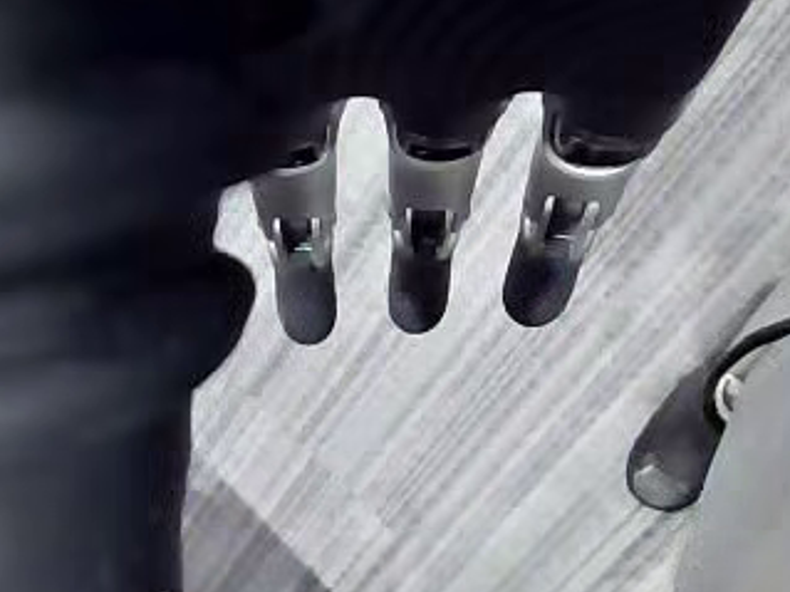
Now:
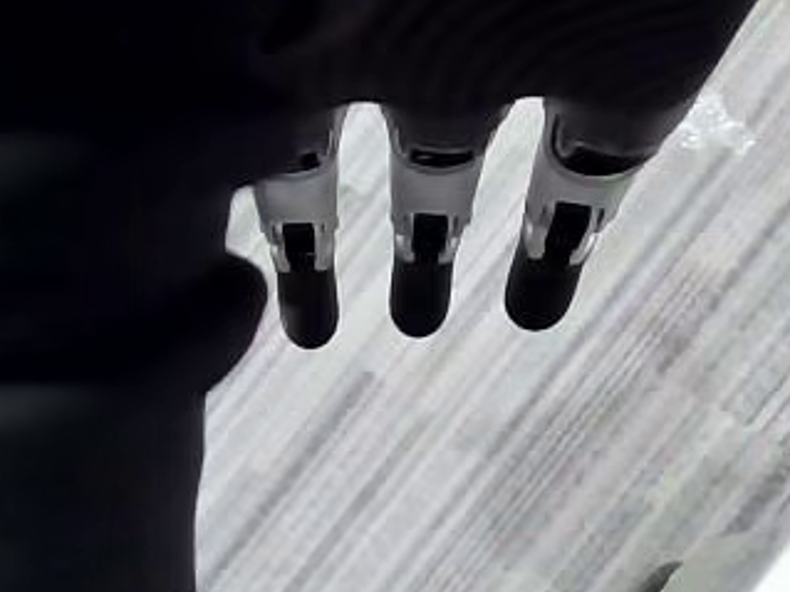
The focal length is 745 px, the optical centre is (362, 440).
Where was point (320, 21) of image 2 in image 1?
on the gripper
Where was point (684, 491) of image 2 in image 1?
out of view
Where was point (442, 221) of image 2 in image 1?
on the gripper
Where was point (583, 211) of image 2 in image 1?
on the gripper
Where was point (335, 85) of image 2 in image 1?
on the gripper
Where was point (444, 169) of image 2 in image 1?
on the gripper
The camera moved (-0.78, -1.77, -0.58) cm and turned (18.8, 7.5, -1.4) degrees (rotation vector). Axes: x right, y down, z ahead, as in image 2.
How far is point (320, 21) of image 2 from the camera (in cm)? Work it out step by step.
Same point in image 1: it moves with the camera, so can't triangulate
Depth by eye ≈ 5.6 cm
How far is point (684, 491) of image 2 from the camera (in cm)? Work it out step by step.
Same point in image 1: out of view, so can't triangulate
Depth by eye ≈ 55.7 cm
